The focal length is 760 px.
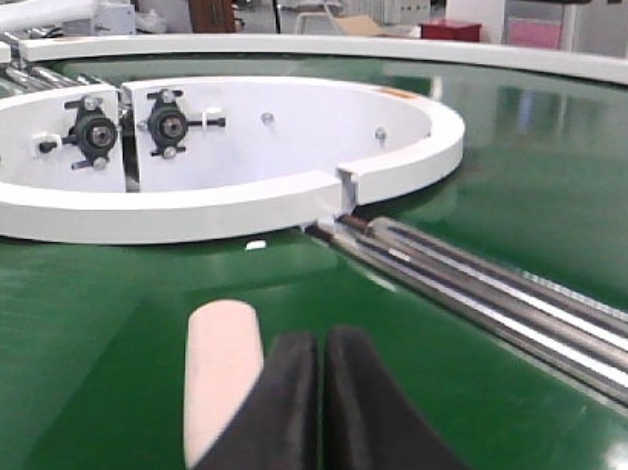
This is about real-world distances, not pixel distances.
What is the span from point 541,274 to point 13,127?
2.292 ft

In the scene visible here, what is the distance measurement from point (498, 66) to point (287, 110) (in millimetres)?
595

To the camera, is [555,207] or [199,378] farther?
[555,207]

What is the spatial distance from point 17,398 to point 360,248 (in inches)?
11.99

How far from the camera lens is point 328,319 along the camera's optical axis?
538 millimetres

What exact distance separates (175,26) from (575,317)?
6.238ft

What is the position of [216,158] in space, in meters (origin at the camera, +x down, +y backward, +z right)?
(-0.121, -1.189, -0.153)

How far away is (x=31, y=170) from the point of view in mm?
1005

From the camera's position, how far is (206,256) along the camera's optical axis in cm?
63.3

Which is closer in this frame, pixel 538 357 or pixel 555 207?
pixel 538 357

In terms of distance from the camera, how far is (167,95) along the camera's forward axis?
3.751 feet

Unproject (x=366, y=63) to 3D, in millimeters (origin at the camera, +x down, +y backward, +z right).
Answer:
(-370, -1616, 114)

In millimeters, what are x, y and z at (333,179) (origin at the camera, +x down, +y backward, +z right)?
(-51, -699, 18)

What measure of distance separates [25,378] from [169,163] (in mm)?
734

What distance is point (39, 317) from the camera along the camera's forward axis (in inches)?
21.11

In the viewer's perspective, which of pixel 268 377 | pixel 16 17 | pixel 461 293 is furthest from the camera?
pixel 16 17

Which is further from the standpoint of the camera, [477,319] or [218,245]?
[218,245]

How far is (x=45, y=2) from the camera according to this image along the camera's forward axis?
6.481 feet

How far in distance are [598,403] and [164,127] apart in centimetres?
83.8

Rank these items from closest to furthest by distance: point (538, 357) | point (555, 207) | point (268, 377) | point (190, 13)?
point (268, 377)
point (538, 357)
point (555, 207)
point (190, 13)

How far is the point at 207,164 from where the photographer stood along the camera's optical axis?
119.0 centimetres

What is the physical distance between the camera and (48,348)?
1.642ft

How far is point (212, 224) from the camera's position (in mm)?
647
